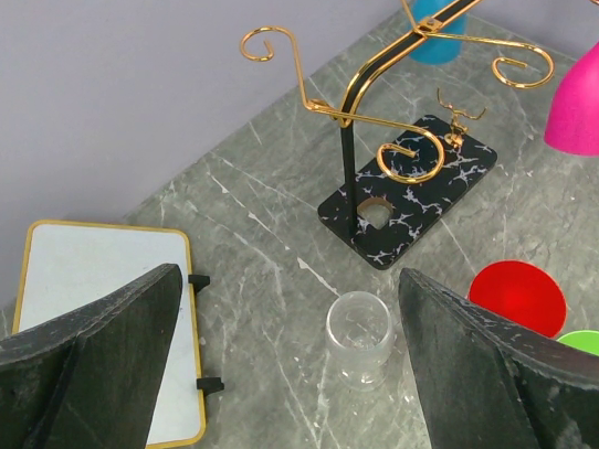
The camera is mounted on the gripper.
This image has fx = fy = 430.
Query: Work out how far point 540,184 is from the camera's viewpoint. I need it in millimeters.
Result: 641
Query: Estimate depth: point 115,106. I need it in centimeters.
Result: 59.6
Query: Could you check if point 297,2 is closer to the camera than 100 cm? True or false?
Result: true
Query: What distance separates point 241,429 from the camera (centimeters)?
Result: 52.8
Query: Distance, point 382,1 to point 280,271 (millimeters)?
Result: 585
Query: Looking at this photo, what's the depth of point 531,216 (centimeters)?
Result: 61.7
